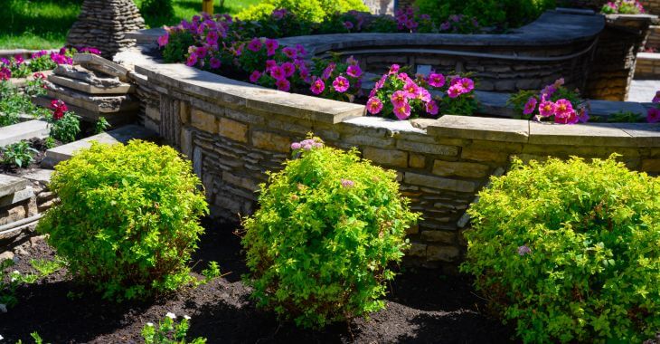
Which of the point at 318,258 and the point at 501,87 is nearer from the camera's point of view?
the point at 318,258

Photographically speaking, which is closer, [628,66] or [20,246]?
[20,246]

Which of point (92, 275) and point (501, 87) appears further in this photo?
point (501, 87)

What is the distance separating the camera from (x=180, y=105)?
4949 millimetres

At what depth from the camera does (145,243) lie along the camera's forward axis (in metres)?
3.39

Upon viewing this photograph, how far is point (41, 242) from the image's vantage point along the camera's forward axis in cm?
440

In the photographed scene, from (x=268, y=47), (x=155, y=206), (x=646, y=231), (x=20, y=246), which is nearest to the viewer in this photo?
(x=646, y=231)

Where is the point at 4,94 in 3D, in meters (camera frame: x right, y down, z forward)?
(-2.88, -0.68, 6.25)

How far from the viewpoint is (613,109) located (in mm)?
4809

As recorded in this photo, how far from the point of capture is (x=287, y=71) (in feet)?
16.8

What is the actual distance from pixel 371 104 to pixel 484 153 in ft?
2.61

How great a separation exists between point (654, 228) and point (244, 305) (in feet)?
6.55

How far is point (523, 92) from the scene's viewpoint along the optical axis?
460 centimetres

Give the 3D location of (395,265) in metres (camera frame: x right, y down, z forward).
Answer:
(0.40, 0.57, 4.29)

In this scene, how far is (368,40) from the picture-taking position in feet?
23.5

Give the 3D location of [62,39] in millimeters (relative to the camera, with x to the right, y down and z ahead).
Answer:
(-4528, -2245, 11992)

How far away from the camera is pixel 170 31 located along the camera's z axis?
6.23 m

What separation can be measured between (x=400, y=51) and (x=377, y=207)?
4.40 meters

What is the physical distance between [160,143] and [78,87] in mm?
892

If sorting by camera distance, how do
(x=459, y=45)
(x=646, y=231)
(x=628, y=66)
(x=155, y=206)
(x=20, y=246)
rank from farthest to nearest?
1. (x=628, y=66)
2. (x=459, y=45)
3. (x=20, y=246)
4. (x=155, y=206)
5. (x=646, y=231)

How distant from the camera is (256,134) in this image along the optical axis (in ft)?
14.6

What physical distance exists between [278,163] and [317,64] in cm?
114

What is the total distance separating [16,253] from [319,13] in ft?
17.5
